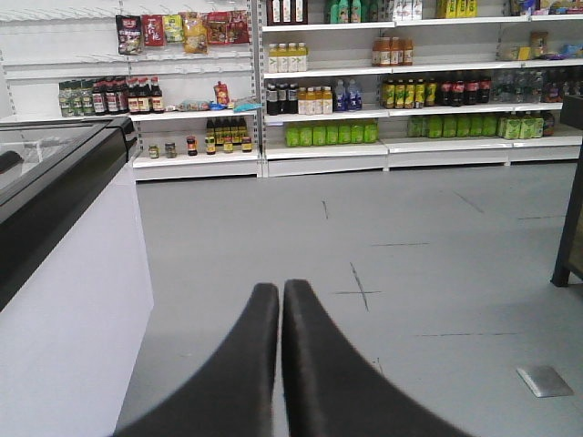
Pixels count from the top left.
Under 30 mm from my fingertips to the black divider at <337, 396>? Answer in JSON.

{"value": false}

